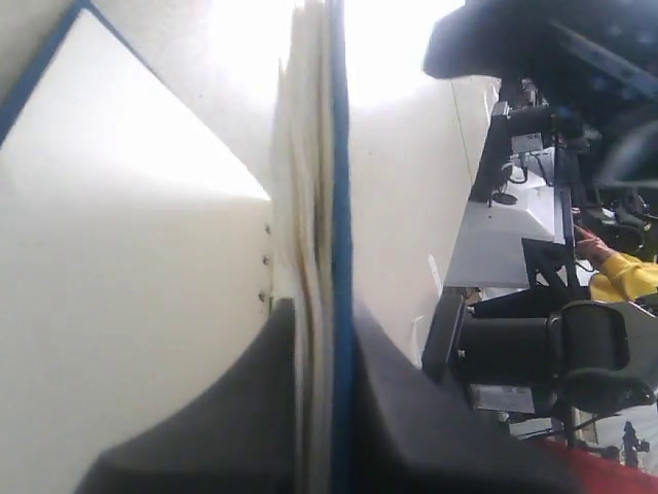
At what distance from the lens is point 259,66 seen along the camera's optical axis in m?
0.30

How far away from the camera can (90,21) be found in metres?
0.20

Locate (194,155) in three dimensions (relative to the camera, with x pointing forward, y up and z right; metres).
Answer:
(0.243, 0.033, -0.063)

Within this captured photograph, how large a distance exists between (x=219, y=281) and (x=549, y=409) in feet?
1.36

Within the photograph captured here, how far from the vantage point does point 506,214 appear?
132.5 cm

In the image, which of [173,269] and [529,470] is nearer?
[529,470]

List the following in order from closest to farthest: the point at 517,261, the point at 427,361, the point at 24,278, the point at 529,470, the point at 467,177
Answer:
the point at 529,470
the point at 24,278
the point at 427,361
the point at 467,177
the point at 517,261

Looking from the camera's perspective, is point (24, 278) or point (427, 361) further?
point (427, 361)

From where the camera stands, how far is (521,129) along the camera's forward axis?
3.573ft

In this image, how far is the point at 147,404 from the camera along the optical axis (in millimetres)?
203

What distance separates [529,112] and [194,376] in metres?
1.04

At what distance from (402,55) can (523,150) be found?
637 mm

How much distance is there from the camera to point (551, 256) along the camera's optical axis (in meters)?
1.31

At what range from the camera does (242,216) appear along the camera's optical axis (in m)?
0.27

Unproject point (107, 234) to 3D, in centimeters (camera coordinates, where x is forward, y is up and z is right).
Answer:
(19.5, -0.4, -8.4)

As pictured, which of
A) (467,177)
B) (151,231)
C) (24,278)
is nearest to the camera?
(24,278)

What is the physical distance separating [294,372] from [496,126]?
110.4 centimetres

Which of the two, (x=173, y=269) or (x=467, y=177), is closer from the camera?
(x=173, y=269)

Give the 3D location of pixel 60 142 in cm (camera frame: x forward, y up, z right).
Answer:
(18.2, 2.9, -9.5)

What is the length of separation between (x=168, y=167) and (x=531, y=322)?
0.42m

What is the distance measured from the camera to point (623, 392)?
1.491ft

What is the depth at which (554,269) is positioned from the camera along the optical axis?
1.31 metres

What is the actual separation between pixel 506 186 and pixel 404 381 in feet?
4.34
